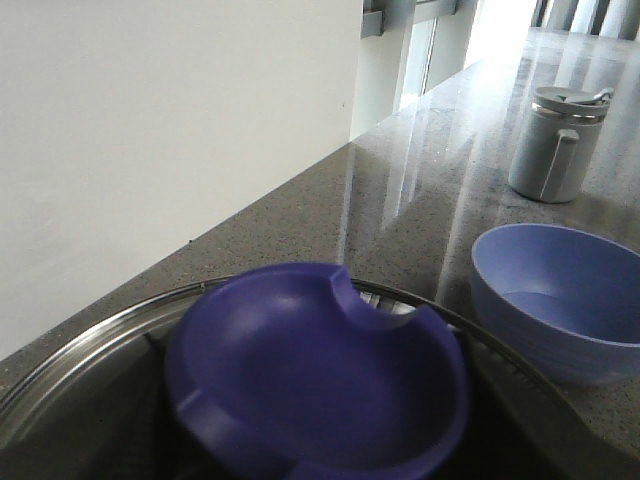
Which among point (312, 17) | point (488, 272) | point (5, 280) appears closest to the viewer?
point (5, 280)

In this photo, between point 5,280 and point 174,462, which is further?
point 5,280

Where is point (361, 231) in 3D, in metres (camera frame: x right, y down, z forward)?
(0.043, 0.012, 0.521)

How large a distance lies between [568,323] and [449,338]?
36.9cm

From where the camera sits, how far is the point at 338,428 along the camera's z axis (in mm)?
86

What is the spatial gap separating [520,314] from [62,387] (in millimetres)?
270

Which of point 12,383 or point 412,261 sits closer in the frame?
point 12,383

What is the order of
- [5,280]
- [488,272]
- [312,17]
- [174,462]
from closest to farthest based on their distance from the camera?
[174,462], [5,280], [488,272], [312,17]

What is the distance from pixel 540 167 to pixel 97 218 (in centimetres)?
48.4

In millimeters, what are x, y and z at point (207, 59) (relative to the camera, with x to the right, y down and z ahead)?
(-93, -132, 409)

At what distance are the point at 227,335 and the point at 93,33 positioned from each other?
0.286m

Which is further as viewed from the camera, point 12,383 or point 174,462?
point 12,383

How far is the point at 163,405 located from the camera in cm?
8.1

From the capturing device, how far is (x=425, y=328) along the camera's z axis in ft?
0.314

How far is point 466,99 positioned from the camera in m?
0.977

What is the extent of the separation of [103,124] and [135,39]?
6.2 centimetres

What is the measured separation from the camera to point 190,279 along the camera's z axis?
1.406ft

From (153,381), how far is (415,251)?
1.419 ft

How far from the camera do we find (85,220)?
356mm

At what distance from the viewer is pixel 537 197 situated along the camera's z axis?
0.604 m

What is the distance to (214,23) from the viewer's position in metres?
0.402

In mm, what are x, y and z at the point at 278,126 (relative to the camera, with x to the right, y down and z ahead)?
(-46, -103, 542)

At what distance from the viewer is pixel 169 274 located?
43.2 cm
